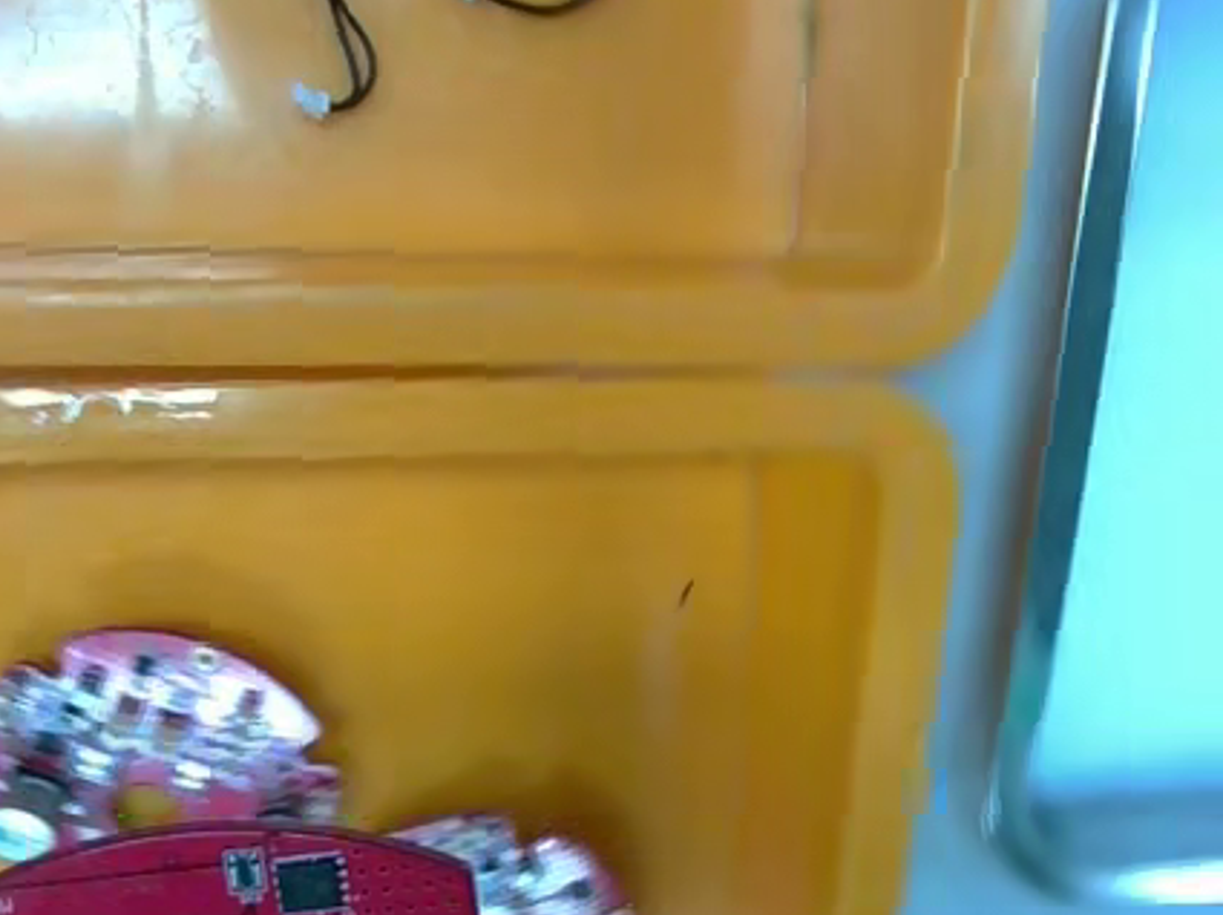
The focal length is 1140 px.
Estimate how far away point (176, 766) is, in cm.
28.8
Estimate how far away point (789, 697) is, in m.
0.284
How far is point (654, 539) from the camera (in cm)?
29.7
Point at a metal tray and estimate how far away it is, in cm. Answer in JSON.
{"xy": [1129, 824], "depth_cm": 32.5}
